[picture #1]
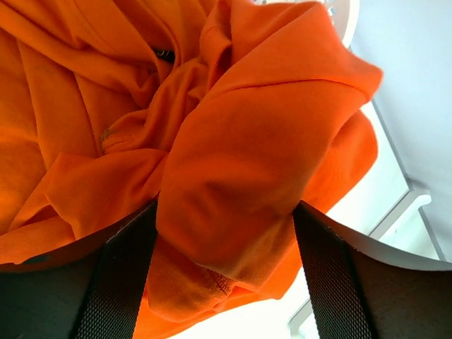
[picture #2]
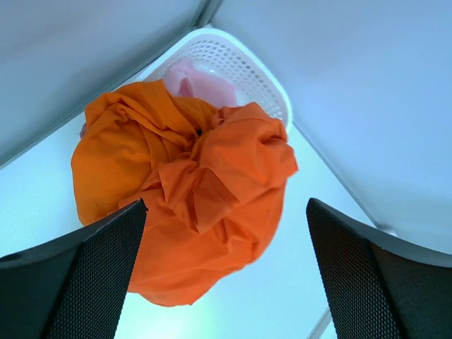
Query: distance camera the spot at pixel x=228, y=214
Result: Roughly 12.1 inches.
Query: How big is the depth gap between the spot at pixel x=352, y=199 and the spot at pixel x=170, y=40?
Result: Roughly 3.8 inches.
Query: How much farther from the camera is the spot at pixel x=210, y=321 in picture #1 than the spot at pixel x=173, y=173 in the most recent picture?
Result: 2.4 inches.
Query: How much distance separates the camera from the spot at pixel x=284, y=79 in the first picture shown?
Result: Roughly 4.7 inches.
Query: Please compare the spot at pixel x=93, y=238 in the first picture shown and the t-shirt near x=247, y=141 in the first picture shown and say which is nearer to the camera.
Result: The spot at pixel x=93, y=238 in the first picture shown.
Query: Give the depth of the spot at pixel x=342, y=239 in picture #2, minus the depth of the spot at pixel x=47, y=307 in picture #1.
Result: 1.7 inches.
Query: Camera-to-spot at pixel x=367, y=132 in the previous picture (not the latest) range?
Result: Roughly 6.3 inches.
